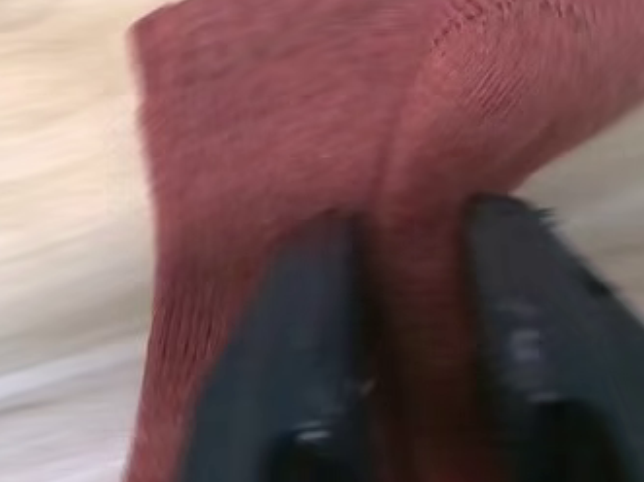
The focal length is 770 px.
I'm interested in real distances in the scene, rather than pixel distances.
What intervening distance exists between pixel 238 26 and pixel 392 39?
26 millimetres

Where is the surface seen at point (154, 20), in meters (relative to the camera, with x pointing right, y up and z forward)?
(-0.029, 0.039, 0.134)

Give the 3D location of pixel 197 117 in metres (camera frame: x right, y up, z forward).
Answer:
(-0.019, 0.019, 0.115)

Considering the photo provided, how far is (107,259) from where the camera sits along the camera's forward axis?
12.9 centimetres

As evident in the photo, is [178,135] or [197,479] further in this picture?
[178,135]

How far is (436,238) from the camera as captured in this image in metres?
0.100

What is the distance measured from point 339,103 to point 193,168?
0.024 m

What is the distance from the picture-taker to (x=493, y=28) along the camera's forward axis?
103 mm

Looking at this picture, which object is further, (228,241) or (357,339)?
(228,241)

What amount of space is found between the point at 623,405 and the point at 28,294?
0.095 meters

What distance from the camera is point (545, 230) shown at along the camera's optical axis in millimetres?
87

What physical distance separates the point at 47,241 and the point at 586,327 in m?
0.091

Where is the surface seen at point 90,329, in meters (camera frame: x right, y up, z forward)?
(-0.037, -0.014, 0.125)

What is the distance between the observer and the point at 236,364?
3.07 inches

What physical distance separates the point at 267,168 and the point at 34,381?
5.0 centimetres

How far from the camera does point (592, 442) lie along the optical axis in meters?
0.067

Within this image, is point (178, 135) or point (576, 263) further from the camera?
point (178, 135)

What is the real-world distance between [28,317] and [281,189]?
4.9cm

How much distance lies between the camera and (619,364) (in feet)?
0.232

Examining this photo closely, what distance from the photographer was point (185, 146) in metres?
0.115

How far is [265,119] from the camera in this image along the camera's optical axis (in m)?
0.111
